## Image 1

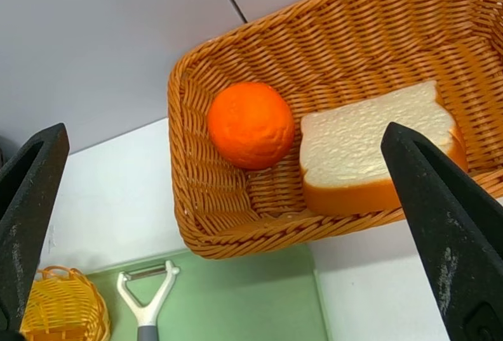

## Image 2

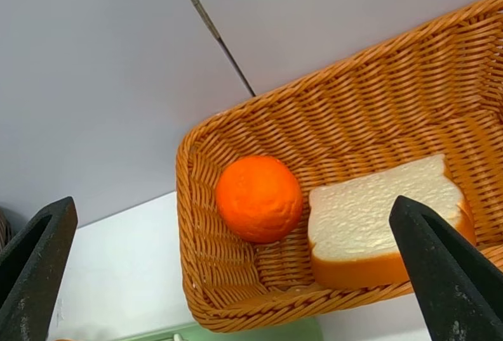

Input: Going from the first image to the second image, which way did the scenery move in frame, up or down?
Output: down
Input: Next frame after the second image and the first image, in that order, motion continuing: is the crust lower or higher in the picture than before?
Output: higher
